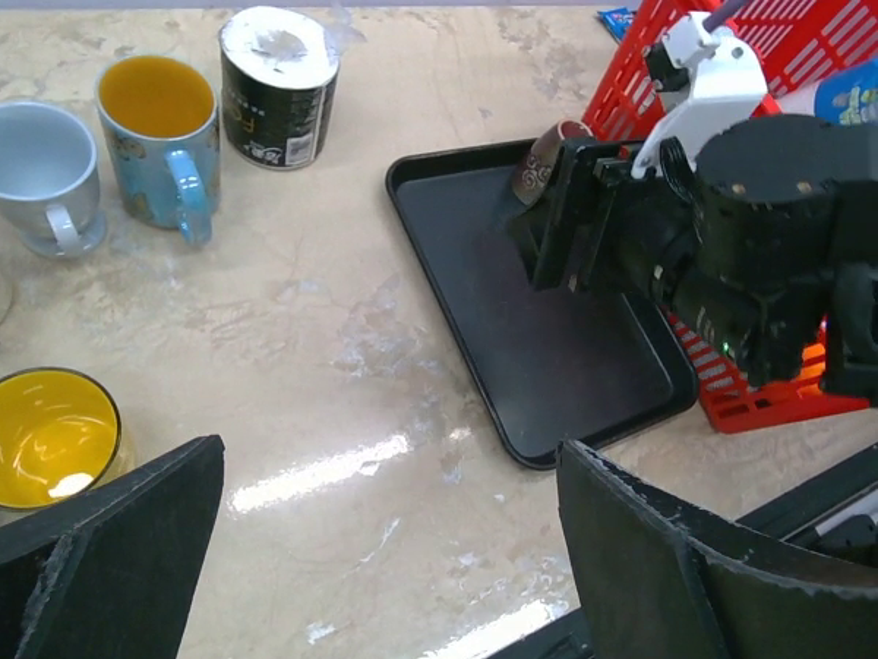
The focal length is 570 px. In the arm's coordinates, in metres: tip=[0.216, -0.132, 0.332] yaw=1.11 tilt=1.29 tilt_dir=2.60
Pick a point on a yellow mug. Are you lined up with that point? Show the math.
Yellow mug: at (40, 438)
Where the gripper would land if lowered straight down: (291, 563)
Gap right in the picture ≈ -0.181 m
Gap up in the picture ≈ 0.074 m
Picture right, in the arm's axes = (cos(yaw), sin(yaw)) = (cos(1.11), sin(1.11)) = (0.445, 0.896)
Picture up, in the arm's axes = (-sin(yaw), cos(yaw)) = (-0.896, 0.445)
Move = gap right × picture right + gap up × picture up = -0.181 × (0.445, 0.896) + 0.074 × (-0.896, 0.445) = (-0.147, -0.129) m
New position = tip + move = (0.216, -0.132) + (-0.147, -0.129) = (0.069, -0.261) m
Length of the move = √((-0.147)² + (-0.129)²) = 0.196 m
Lined up (within 0.02 m)? 0.196 ≥ 0.02, so no
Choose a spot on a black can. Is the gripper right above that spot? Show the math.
Black can: at (278, 51)
Where the gripper would land if lowered straight down: (291, 563)
Gap right in the picture ≈ -0.057 m
Gap up in the picture ≈ 0.397 m
Picture right, in the arm's axes = (cos(yaw), sin(yaw)) = (cos(1.11), sin(1.11)) = (0.445, 0.896)
Picture up, in the arm's axes = (-sin(yaw), cos(yaw)) = (-0.896, 0.445)
Move = gap right × picture right + gap up × picture up = -0.057 × (0.445, 0.896) + 0.397 × (-0.896, 0.445) = (-0.381, 0.126) m
New position = tip + move = (0.216, -0.132) + (-0.381, 0.126) = (-0.165, -0.006) m
Length of the move = √((-0.381)² + 0.126²) = 0.401 m
Lined up (within 0.02 m)? 0.401 ≥ 0.02, so no
